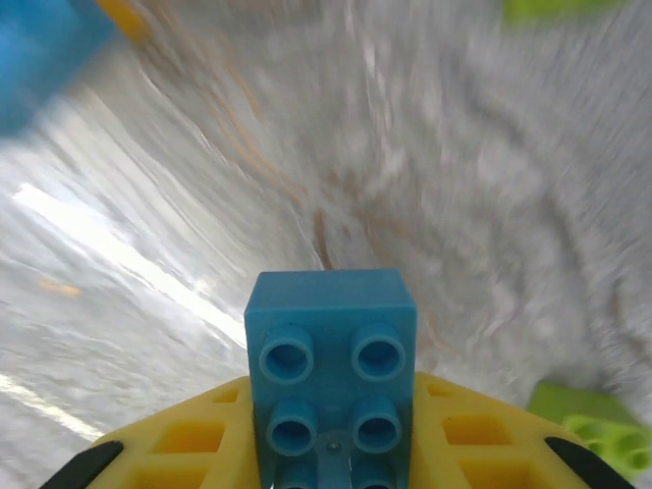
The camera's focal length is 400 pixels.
Of point column 197, row 273 and point column 155, row 417, the one with the larger depth is point column 197, row 273.
The distance of point column 497, row 348 from the blue brick at column 328, row 346 is about four inches.
Along the camera's viewing axis, the blue brick at column 328, row 346 is three inches out.
From the lens, point column 37, row 170 is about five inches away.
In the real scene, point column 155, row 417 and point column 489, row 116 are separated by five inches, point to point.
The z-distance from the camera to point column 489, row 116 is five inches.
From where the picture was taken, point column 232, row 217 is about five inches away.
The camera depth at point column 497, row 348 is six inches.
